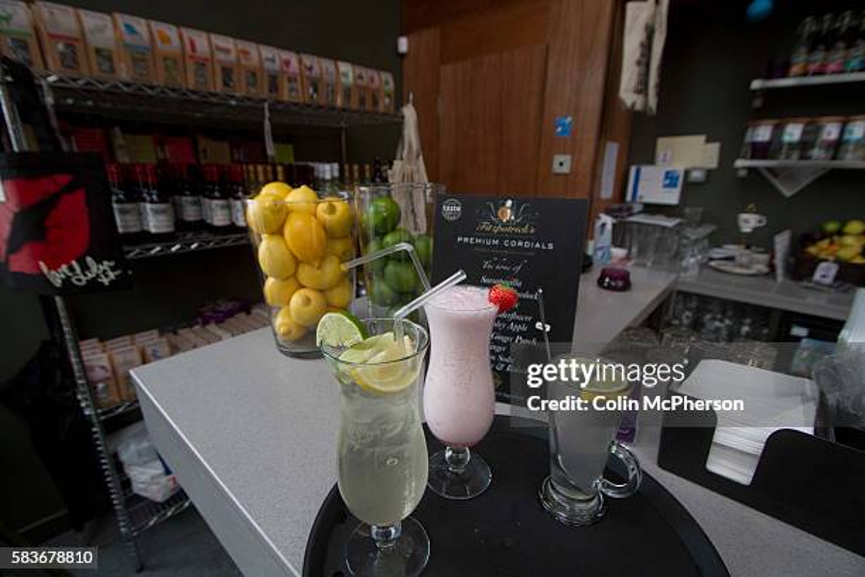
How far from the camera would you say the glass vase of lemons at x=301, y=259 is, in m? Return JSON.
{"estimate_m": 0.737}
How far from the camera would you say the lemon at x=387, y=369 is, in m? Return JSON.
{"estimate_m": 0.422}
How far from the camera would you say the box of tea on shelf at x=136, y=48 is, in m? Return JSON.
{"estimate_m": 1.020}
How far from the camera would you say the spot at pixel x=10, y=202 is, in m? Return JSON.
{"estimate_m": 0.853}
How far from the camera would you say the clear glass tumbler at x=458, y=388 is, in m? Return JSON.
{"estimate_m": 0.507}
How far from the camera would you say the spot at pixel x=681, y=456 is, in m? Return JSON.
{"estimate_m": 0.535}
